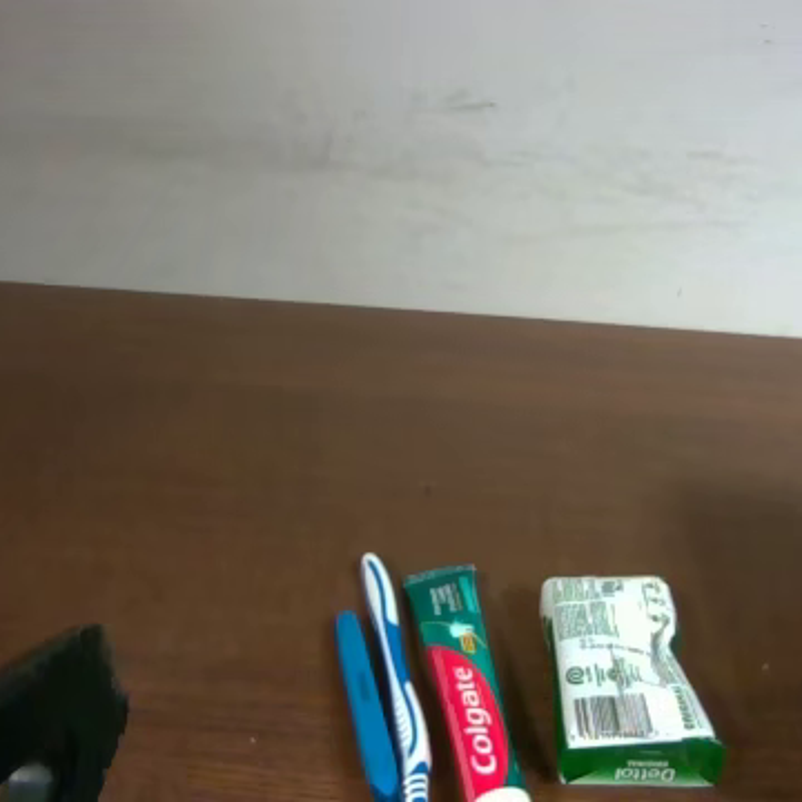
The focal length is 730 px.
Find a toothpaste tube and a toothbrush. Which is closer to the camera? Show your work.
Toothpaste tube: pixel (439, 589), depth ≈ 32.8 cm
Toothbrush: pixel (415, 758), depth ≈ 25.1 cm
Comparison: 25.1 < 32.8
Closer to the camera: toothbrush
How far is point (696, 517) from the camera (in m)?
0.400
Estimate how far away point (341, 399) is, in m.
0.494
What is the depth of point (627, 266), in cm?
60.7
